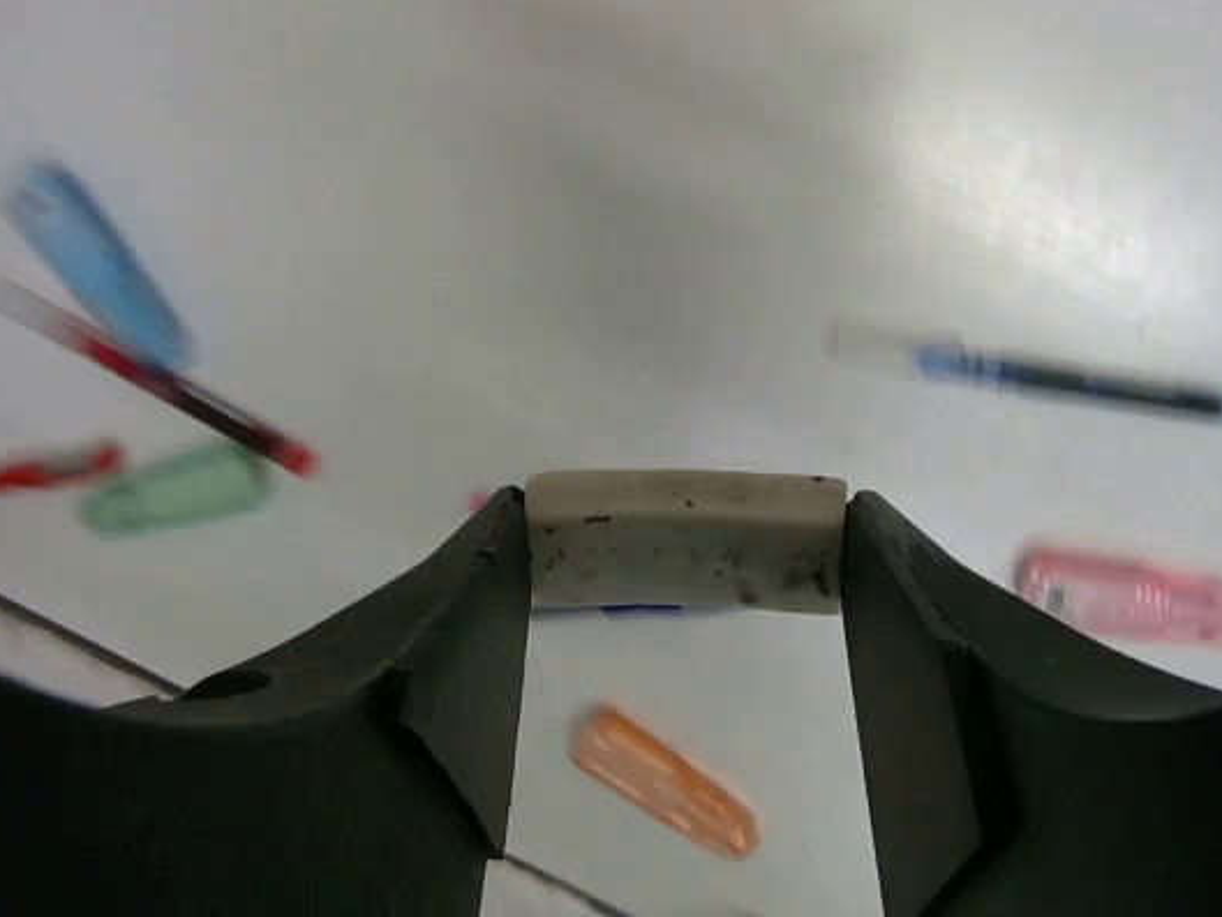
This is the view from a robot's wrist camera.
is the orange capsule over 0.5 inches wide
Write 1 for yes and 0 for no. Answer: 1
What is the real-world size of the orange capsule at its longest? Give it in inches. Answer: 3.5 inches
